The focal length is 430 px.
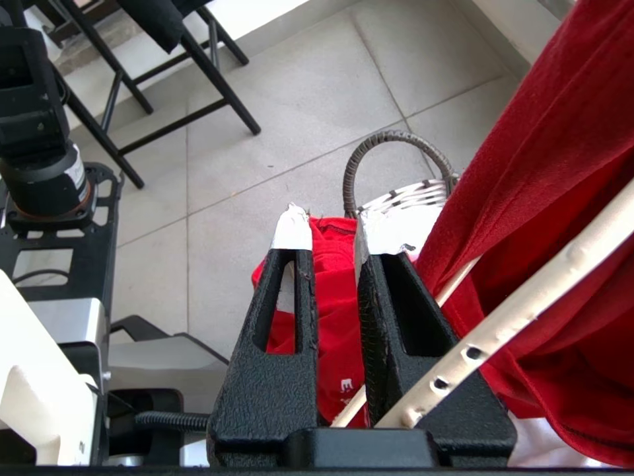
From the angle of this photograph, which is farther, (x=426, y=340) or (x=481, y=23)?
(x=481, y=23)

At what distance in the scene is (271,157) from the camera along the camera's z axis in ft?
3.763

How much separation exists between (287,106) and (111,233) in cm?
81.9

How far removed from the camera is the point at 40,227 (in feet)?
1.640

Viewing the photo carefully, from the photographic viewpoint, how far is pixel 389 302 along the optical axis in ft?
0.287

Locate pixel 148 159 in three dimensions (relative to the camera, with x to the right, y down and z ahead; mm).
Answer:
(-556, -259, 1392)

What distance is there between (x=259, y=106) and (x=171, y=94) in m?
0.427

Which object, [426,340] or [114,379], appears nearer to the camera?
[426,340]

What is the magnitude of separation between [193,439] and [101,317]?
0.189 meters

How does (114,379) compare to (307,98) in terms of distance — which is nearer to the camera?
(114,379)

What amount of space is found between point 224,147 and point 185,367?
2.675 feet

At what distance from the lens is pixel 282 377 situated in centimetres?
7.3

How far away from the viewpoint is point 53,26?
4.364ft

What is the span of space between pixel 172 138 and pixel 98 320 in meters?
1.057

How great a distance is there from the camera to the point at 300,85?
1.265 metres

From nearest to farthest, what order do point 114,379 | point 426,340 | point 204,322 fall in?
point 426,340 < point 114,379 < point 204,322

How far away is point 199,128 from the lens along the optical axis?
4.474 ft

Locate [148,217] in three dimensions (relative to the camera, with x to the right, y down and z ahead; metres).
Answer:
(-0.492, -0.059, 1.229)

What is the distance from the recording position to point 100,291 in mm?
474

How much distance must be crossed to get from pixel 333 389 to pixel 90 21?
139.0 cm

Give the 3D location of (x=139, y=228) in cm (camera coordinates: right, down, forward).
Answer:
(-51.6, -2.8, 122.0)

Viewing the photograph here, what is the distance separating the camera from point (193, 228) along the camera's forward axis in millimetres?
1128

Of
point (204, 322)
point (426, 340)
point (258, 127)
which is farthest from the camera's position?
point (258, 127)
